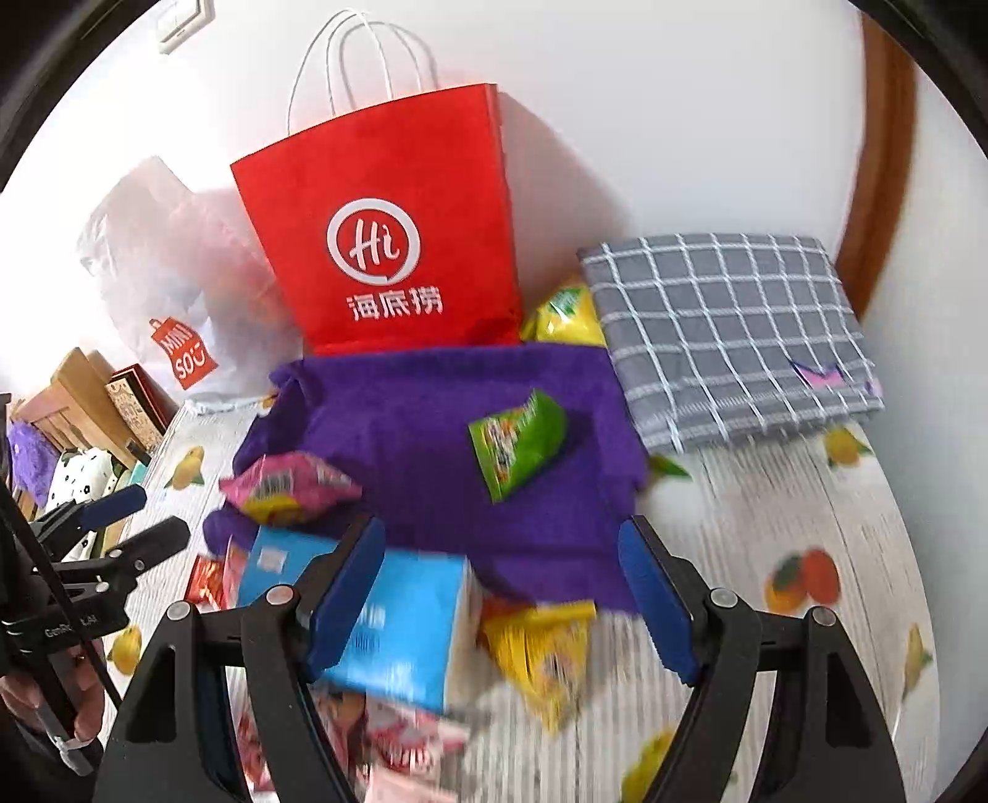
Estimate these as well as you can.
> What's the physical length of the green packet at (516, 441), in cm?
Judging from the image, the green packet at (516, 441) is about 7.7 cm long.
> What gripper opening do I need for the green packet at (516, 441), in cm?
The width of the green packet at (516, 441) is 5.2 cm.
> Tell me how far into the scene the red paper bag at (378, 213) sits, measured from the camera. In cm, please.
The red paper bag at (378, 213) has a depth from the camera of 26.3 cm.
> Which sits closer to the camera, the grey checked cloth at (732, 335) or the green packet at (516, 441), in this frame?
In the comparison between the grey checked cloth at (732, 335) and the green packet at (516, 441), the closer to the camera is the green packet.
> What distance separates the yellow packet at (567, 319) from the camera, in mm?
The distance between the lens and the yellow packet at (567, 319) is 359 mm.
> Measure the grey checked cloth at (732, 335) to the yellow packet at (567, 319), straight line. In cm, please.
The grey checked cloth at (732, 335) and the yellow packet at (567, 319) are 17.1 cm apart.
